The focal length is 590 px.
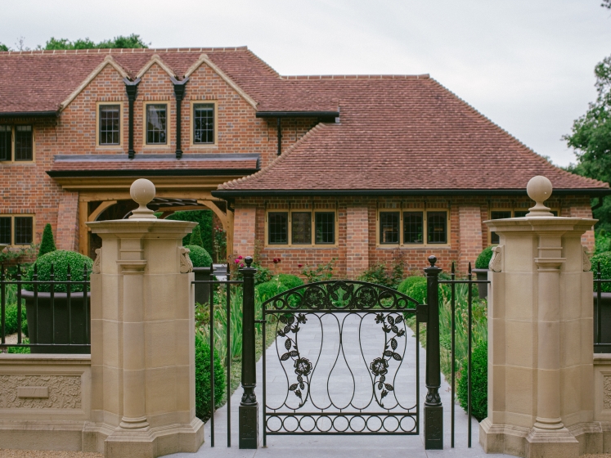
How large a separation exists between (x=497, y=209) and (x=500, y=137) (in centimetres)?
289

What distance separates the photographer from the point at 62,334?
836 cm

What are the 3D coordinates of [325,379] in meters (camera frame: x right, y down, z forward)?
(0.25, 1.81, 7.05)

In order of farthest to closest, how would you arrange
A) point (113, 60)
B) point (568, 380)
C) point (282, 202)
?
point (113, 60), point (282, 202), point (568, 380)

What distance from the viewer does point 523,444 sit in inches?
179

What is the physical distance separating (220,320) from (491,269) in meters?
6.88

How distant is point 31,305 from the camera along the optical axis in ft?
26.3

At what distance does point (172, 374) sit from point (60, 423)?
3.43ft

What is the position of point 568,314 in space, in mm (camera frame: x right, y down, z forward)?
(2075, 673, 4528)

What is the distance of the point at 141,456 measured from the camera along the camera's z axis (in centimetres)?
460

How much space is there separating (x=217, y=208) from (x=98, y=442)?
14.9m

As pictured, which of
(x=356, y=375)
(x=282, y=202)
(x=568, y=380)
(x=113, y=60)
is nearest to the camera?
(x=568, y=380)

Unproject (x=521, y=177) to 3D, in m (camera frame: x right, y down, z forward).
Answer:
(6.38, -1.54, 17.14)

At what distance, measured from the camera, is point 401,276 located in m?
17.2

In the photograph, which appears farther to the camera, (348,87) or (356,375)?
(348,87)

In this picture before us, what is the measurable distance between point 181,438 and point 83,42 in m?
36.3

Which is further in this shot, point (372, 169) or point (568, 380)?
point (372, 169)

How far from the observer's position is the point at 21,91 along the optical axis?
21343 millimetres

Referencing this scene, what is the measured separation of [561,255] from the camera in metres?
4.52

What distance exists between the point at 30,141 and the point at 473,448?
19.9m

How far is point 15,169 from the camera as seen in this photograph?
67.7 ft

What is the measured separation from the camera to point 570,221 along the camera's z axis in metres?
4.43

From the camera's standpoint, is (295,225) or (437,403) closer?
(437,403)
